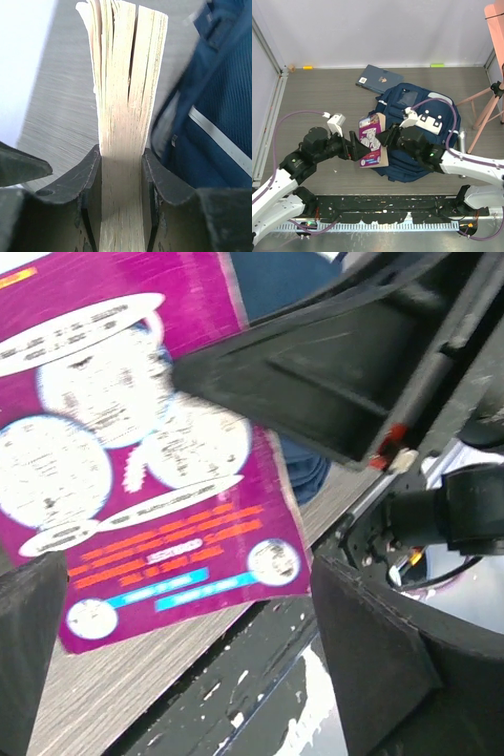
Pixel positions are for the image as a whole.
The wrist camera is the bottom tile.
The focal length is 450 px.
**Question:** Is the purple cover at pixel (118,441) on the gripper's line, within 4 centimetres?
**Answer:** yes

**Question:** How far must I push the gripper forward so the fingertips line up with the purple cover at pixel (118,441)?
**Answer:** About 56 millimetres.

